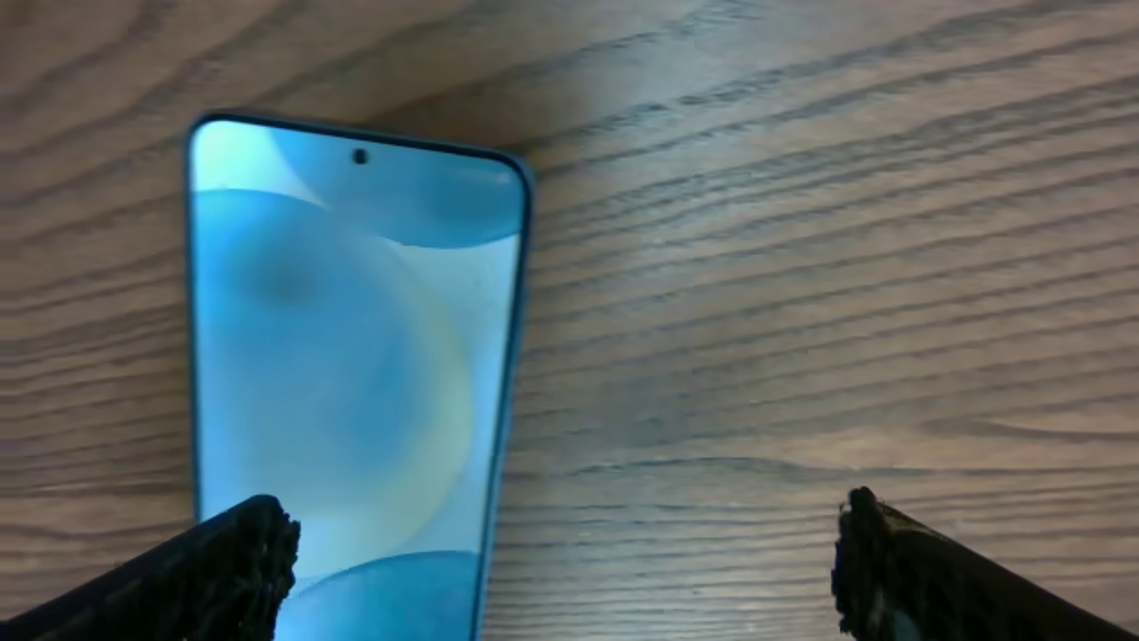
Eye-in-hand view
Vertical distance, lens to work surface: 14 cm
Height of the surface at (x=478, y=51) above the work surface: 0 cm
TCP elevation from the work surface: 6 cm
